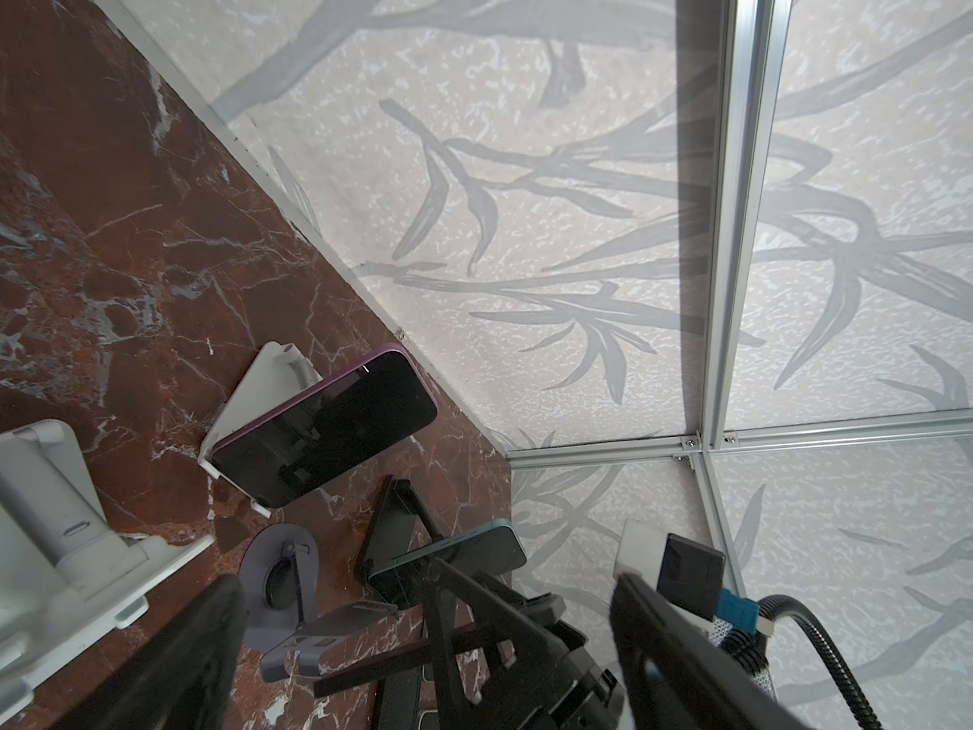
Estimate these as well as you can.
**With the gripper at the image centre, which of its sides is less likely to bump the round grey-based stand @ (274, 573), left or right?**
Right

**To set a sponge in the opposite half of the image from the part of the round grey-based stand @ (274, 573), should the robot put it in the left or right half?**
Right

